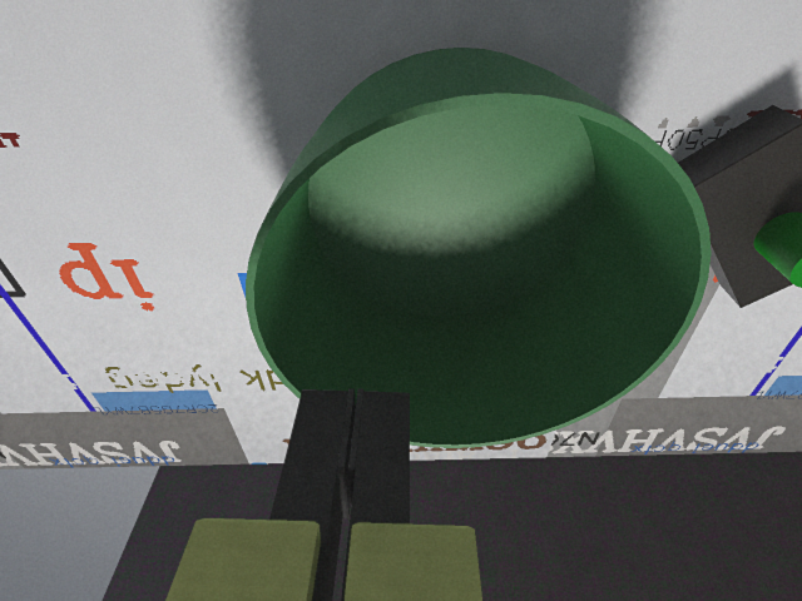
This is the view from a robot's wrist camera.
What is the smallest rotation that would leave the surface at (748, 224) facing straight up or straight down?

approximately 0°

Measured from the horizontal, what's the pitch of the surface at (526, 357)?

approximately 86°

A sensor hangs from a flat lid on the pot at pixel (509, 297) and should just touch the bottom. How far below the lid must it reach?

approximately 6.7 cm

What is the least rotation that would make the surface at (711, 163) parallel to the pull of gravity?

approximately 0°

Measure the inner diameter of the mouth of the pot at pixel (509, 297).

approximately 12.3 cm

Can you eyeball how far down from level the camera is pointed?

approximately 50°

